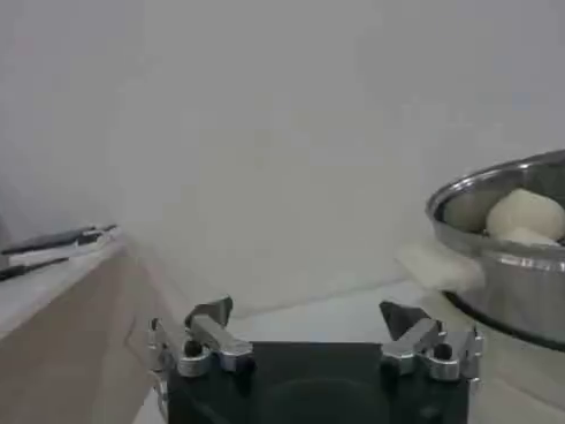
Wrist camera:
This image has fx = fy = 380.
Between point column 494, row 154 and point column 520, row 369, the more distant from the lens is point column 494, row 154.
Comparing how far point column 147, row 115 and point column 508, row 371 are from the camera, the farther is point column 147, row 115.
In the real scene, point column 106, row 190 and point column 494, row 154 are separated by 687 mm, point to point.
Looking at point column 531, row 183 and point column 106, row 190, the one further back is point column 106, row 190.
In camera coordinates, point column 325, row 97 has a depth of 628 mm.
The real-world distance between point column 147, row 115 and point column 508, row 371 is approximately 626 mm.
